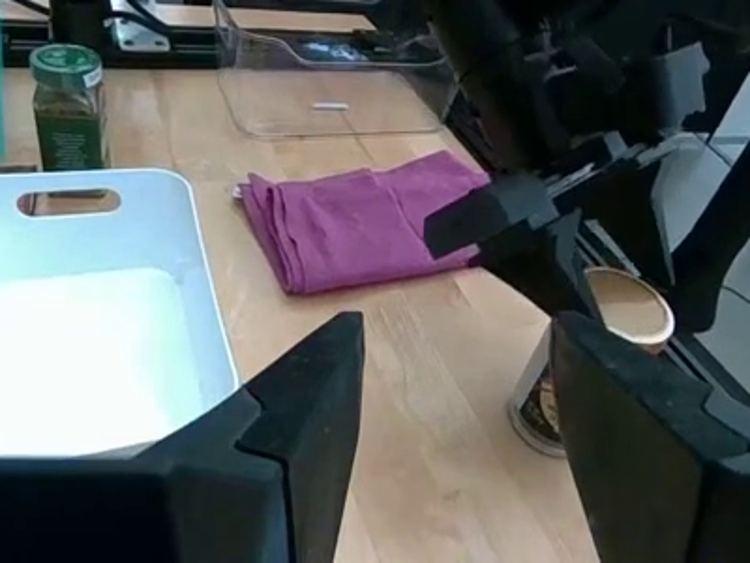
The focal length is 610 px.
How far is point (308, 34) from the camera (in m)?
0.74
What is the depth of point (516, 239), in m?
0.28
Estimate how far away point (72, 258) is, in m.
0.40
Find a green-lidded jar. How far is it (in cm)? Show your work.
Pixel: (66, 64)
Edge pixels: (34, 109), (101, 104)
Span in the image = √((101 − 34)² + (109 − 104)²) = 67 px
Actual span ≈ 4.4 cm
Depth = focal length × actual span / span in the image = 610 × 4.4 / 67 = 40.1 cm
